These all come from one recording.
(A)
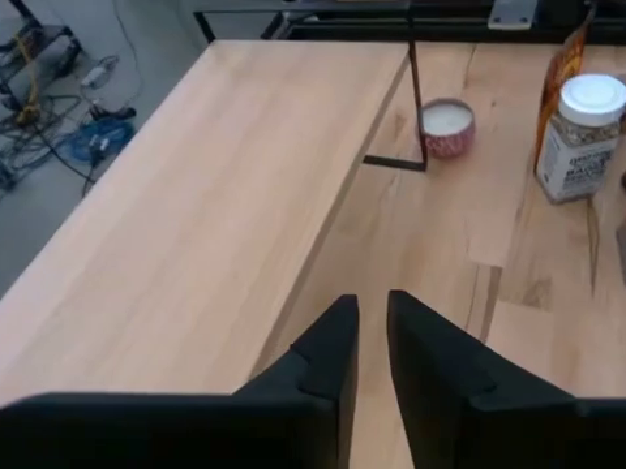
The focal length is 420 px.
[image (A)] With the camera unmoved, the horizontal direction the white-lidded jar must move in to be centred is left.
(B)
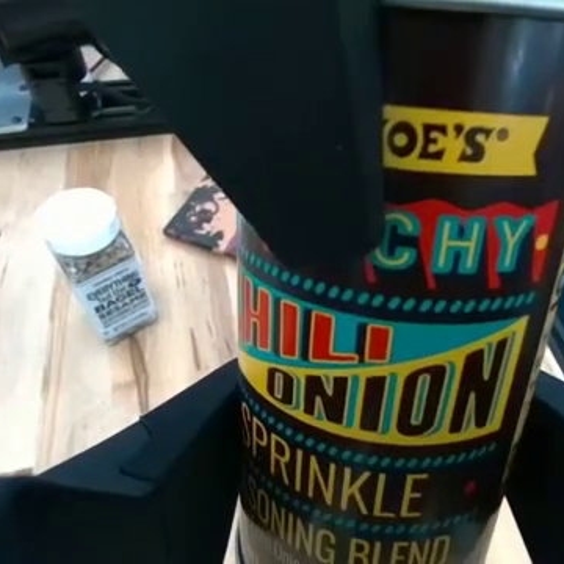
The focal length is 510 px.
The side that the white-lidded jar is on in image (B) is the left.
